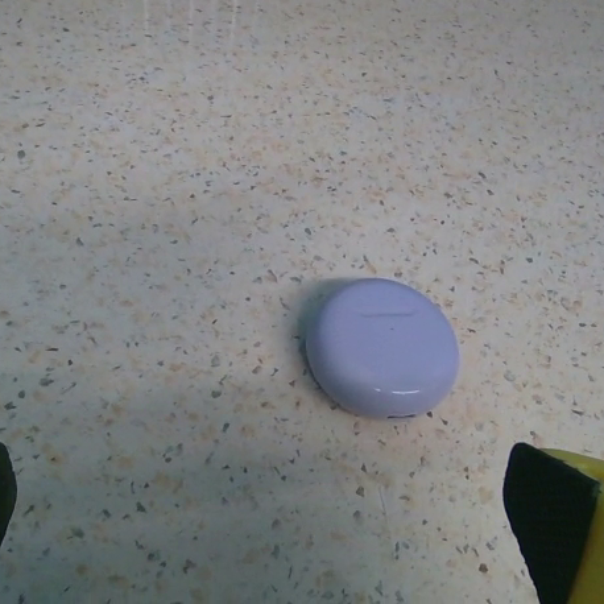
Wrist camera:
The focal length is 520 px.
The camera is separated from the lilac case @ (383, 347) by 16 centimetres.
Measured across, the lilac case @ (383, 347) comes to 5 centimetres.
